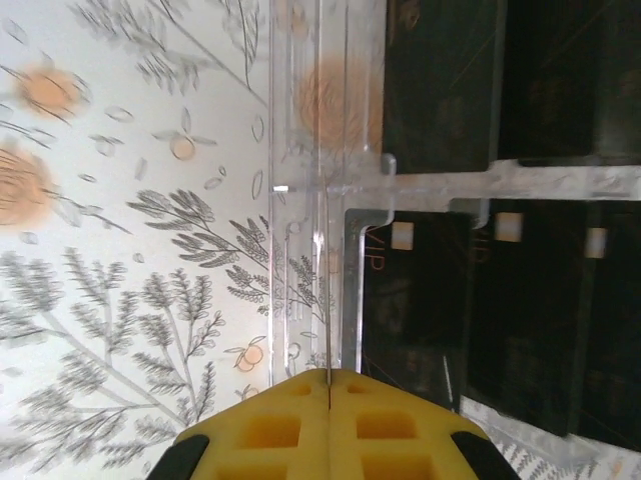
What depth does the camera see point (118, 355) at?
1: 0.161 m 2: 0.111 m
1
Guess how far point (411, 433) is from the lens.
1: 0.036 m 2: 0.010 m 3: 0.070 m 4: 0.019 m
3
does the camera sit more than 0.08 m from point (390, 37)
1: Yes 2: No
1
